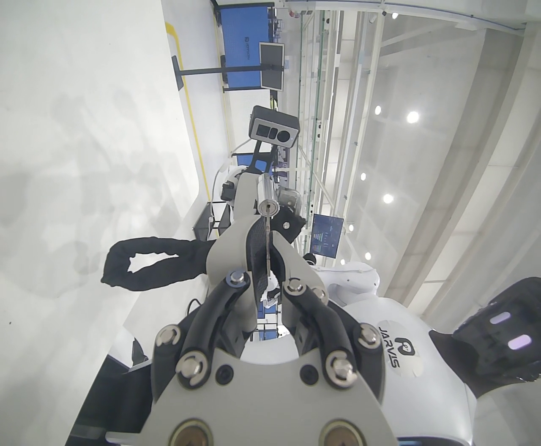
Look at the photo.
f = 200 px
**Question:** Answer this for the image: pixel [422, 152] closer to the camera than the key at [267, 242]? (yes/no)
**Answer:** no

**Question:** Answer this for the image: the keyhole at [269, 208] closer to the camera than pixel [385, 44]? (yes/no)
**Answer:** yes

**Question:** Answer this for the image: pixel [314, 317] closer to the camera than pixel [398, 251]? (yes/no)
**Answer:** yes

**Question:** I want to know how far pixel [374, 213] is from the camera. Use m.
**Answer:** 4.47m

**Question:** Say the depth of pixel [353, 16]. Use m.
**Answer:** 3.61m

